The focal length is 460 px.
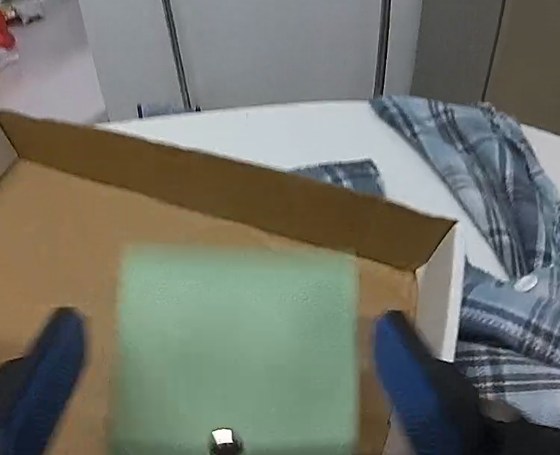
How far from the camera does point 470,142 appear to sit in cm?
26.7

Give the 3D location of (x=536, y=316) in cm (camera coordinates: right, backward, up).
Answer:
(10.0, -15.7, -3.6)

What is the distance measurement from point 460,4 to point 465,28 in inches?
2.44

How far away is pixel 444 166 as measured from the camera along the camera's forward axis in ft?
0.863

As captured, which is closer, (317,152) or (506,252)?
(506,252)

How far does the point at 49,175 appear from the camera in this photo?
0.231 meters

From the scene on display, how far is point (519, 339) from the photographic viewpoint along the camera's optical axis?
15.3 cm

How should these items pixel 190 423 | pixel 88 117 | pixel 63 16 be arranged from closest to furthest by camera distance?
pixel 190 423 → pixel 88 117 → pixel 63 16

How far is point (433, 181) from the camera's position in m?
0.262

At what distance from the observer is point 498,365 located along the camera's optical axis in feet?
0.491

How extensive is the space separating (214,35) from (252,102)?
9.80 inches

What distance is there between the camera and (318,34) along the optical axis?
1.206 metres

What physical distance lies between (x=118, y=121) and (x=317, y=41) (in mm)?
675

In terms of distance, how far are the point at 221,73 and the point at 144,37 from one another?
0.817 feet

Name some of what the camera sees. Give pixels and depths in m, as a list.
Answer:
- green snap pouch (235, 405): 0.149 m
- cardboard box (48, 240): 0.206 m

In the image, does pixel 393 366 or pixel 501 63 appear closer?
pixel 393 366

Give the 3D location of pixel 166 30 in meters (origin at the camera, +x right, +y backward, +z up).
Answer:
(-0.307, -1.169, 0.548)

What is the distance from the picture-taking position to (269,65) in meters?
1.275
